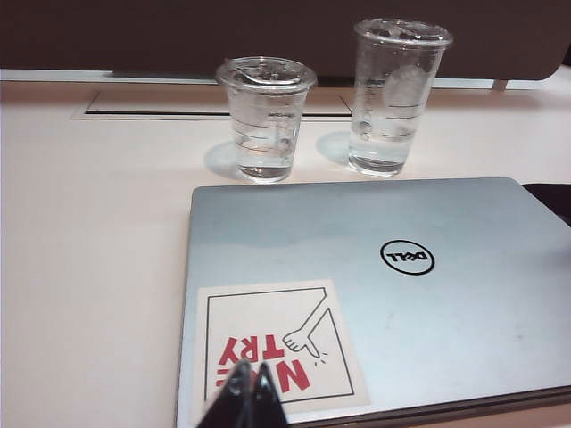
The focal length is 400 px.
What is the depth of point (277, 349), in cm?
23.5
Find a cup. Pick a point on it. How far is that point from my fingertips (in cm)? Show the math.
Where the fingertips would meet: at (253, 377), depth ≈ 9.5 cm
Cup: at (399, 51), depth ≈ 37.5 cm
Ahead = object depth − fingertip depth = 37.5 − 9.5 = 28.0 cm
Right of the fingertips ≈ 10.7 cm
Down from the fingertips ≈ -18.9 cm
Distance = √(ahead² + right² + down²) = √(28.0² + 10.7² + (-18.9)²) = 35.4 cm
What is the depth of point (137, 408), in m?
0.220
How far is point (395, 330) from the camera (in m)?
0.253
